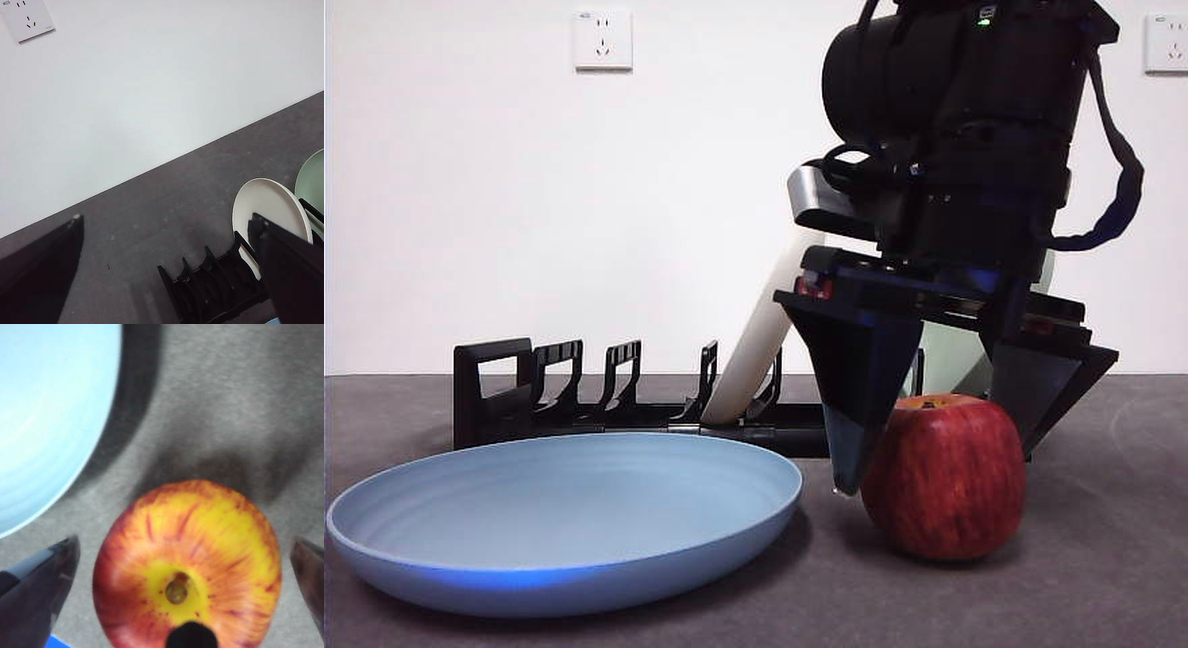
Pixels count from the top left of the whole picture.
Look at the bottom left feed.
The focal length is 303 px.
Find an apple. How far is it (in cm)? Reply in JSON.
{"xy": [188, 560], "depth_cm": 9.6}
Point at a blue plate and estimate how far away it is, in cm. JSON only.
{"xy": [27, 418], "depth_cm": 15.1}
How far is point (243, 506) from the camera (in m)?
0.107
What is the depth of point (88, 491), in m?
0.160
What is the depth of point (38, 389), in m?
0.147
